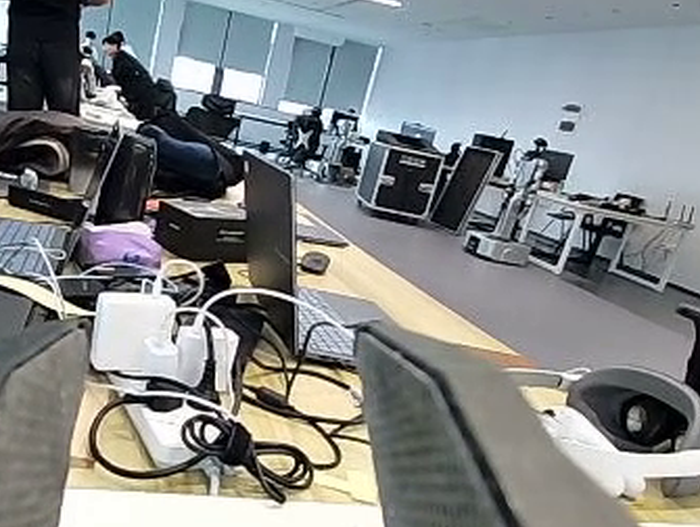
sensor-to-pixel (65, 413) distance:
83 mm.
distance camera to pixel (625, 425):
834 mm.
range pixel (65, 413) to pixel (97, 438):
487 mm.
